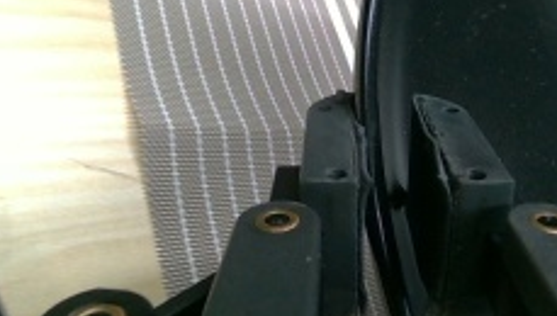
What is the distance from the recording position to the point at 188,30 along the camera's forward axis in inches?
10.11

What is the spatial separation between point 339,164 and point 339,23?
11.00 inches

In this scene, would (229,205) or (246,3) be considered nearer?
(229,205)

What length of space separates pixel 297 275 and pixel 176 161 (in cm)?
16.6

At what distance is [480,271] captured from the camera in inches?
3.05

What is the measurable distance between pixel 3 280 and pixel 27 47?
0.09m

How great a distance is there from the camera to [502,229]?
0.244 feet

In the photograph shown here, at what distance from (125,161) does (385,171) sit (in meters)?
0.14

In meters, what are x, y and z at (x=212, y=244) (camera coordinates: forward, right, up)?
(0.216, -0.025, -0.034)

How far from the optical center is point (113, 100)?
0.709 ft

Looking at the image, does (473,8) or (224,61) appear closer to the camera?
(473,8)

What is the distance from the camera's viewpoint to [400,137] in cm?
11.4

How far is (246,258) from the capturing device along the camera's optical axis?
6.6 cm

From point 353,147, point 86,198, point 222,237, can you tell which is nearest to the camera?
point 353,147

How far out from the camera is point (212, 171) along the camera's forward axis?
9.07 inches

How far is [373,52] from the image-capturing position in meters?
0.10

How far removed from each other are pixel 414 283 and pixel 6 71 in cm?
16.7

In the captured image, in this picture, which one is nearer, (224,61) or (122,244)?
(122,244)

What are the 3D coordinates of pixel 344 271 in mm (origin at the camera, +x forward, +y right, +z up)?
(79, 10, -17)

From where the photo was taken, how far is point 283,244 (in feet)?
0.22

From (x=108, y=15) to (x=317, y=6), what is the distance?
0.15 m

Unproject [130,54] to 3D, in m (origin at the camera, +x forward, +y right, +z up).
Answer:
(0.230, -0.062, 0.044)

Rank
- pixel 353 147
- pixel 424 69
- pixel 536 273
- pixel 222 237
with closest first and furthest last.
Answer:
pixel 536 273
pixel 353 147
pixel 424 69
pixel 222 237
